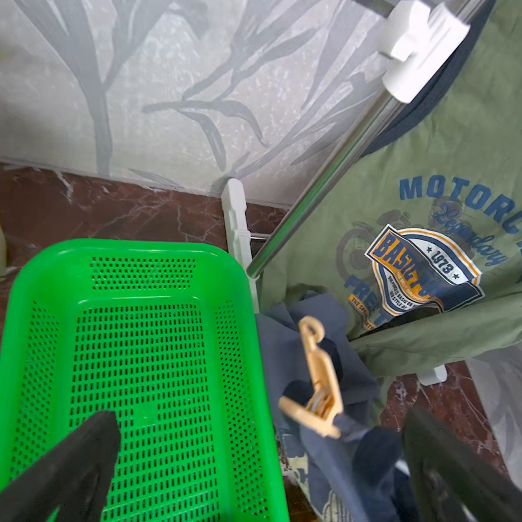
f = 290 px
Need to know: does aligning with the yellow-orange clothespin seen at x=319, y=389 require a leftward move of the jaws?
A. No B. Yes
-> A
Along the gripper's pointing direction, would the yellow-orange clothespin seen at x=319, y=389 lie beyond a 5 inches advance?
A. Yes B. No
-> B
